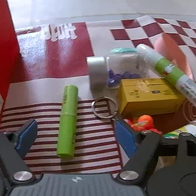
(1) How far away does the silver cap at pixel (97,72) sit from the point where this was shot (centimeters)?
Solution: That's 19.5 centimeters.
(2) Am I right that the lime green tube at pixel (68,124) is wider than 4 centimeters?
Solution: no
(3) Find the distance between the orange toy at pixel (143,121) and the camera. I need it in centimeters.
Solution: Looks like 15.4 centimeters.
